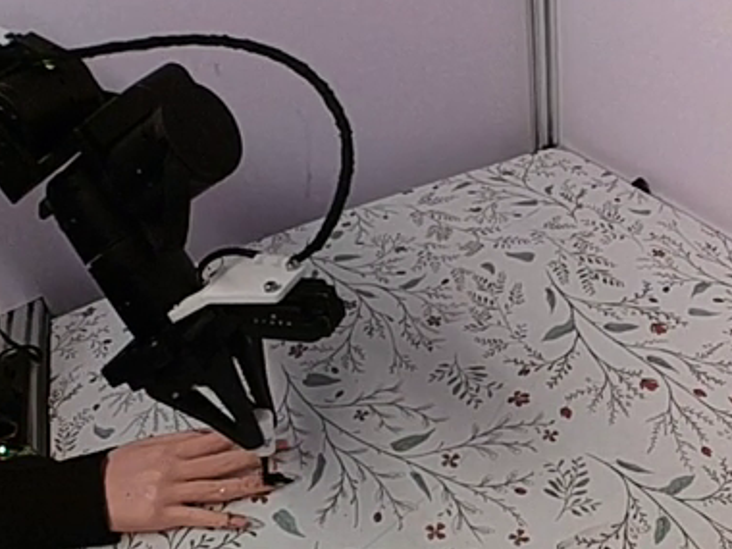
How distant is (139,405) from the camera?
563 mm

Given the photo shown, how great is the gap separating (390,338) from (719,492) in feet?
1.012

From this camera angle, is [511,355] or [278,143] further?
[278,143]

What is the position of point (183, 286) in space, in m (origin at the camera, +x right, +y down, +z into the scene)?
(-0.107, 0.006, 0.379)

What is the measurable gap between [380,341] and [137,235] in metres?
0.271

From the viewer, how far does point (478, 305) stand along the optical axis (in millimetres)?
602

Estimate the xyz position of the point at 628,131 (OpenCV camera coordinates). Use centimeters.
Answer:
(32.5, -18.5, 76.9)

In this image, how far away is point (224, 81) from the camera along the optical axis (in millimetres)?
745

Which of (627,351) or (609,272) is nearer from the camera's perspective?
(627,351)

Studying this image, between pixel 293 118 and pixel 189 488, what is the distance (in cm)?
49.4

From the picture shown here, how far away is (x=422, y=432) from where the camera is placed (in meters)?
0.479

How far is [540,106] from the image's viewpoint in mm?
912

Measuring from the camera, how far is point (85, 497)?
43.1cm

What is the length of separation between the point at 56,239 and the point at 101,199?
45.3 centimetres

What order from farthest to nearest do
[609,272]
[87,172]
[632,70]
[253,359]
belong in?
[632,70] → [609,272] → [253,359] → [87,172]

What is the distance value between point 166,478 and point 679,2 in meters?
0.673

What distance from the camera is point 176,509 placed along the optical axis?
1.419 feet

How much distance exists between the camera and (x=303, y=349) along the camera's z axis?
0.590 m

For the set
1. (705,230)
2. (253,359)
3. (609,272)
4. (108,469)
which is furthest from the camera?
(705,230)

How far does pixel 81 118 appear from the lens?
0.358m

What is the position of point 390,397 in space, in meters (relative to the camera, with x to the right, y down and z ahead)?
(0.019, 0.098, 0.518)

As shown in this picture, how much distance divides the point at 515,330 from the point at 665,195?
0.326 metres

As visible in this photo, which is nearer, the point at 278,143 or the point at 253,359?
the point at 253,359
